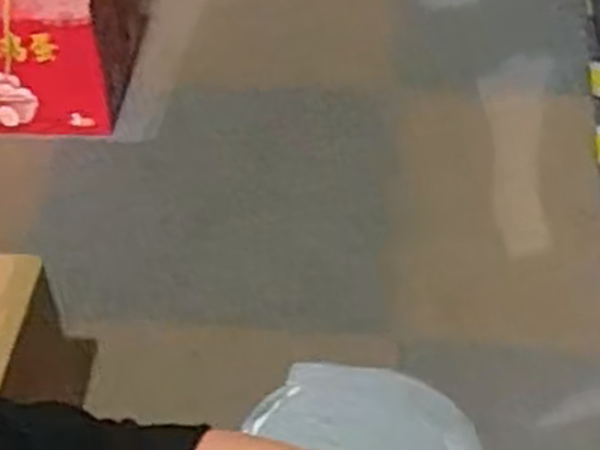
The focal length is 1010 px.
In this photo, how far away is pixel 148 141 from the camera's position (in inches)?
61.16

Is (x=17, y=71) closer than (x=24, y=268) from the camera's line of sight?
No

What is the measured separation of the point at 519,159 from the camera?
5.139 feet

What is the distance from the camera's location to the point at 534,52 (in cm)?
176.9

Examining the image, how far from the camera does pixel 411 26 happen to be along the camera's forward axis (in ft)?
6.015

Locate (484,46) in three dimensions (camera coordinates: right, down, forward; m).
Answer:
(0.320, -0.312, 1.796)

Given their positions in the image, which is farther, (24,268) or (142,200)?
(142,200)

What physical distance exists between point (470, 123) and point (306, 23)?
0.443 meters

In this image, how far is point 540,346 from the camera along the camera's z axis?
1401mm

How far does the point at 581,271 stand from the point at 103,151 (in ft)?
2.385

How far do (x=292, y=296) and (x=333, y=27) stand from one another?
24.47 inches

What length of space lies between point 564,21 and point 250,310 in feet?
2.489

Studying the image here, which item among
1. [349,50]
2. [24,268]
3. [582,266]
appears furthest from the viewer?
[349,50]

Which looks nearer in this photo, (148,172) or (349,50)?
(148,172)

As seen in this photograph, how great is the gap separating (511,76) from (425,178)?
11.73 inches

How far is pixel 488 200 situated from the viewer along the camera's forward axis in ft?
5.056

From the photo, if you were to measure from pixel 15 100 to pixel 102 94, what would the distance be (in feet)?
0.430

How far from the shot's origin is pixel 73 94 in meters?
1.491

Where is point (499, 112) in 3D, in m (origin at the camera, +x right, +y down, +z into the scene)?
(0.315, -0.178, 1.634)

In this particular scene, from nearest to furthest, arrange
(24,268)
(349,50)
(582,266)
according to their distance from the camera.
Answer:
1. (24,268)
2. (582,266)
3. (349,50)

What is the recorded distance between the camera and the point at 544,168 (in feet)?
5.048

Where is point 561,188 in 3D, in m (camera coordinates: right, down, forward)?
(0.380, -0.053, 1.506)

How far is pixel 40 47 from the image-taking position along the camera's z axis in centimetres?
141.5
